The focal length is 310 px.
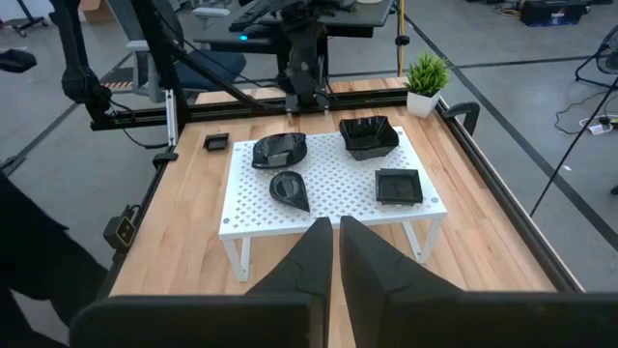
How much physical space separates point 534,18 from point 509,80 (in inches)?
60.57

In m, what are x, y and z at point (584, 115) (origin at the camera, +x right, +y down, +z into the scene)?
(2.047, -0.445, 2.287)

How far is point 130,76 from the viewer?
10.035ft

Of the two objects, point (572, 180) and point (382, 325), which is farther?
point (572, 180)

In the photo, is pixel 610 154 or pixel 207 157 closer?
pixel 207 157

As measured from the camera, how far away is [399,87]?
0.953 meters

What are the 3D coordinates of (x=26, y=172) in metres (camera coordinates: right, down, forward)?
(-1.905, -0.022, 2.094)

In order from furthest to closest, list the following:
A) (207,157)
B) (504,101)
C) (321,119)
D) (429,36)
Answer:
(429,36) → (504,101) → (321,119) → (207,157)

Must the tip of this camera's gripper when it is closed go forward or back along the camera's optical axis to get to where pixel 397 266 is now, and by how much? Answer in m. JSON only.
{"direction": "back", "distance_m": 0.040}

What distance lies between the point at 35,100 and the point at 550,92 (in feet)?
15.028

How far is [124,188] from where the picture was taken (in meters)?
1.922

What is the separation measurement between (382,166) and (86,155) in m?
2.406

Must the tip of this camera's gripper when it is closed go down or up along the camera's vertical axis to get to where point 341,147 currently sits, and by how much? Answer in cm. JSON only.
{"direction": "up", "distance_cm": 6.9}

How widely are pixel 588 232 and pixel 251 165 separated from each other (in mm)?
1829

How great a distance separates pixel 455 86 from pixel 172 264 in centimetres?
281.5

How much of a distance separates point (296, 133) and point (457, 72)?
2.917 m

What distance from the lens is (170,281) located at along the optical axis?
1.739 ft

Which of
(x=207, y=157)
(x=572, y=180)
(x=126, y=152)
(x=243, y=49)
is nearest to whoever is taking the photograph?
(x=207, y=157)

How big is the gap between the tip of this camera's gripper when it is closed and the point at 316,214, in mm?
336

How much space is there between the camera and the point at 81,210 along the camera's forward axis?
180.2cm

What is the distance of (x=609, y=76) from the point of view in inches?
103.44

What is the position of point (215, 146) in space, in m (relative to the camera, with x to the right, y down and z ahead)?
(-0.233, -0.074, 0.791)

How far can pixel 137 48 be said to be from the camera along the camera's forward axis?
155.6cm

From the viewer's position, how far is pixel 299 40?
548 millimetres

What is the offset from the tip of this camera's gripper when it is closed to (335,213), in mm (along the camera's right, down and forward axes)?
(29, 34, 334)

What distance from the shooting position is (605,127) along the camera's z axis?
2.146 m

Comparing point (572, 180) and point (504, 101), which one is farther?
point (504, 101)
